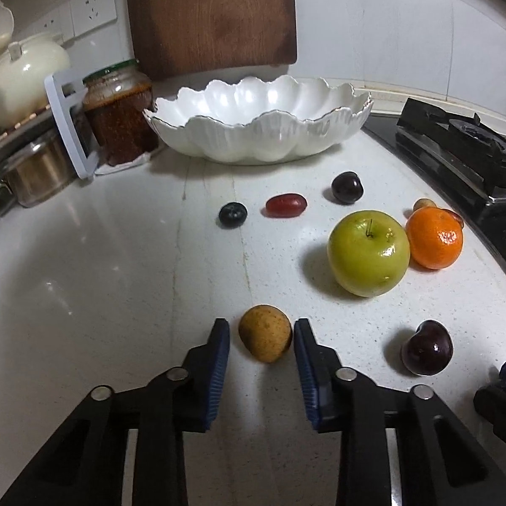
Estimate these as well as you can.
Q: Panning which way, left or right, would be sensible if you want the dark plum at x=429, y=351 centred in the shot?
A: Right.
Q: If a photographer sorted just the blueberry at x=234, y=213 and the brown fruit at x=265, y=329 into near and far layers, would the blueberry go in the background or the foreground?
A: The background.
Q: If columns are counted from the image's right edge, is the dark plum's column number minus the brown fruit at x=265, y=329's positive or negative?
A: Negative.
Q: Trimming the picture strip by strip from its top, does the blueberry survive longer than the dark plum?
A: No.
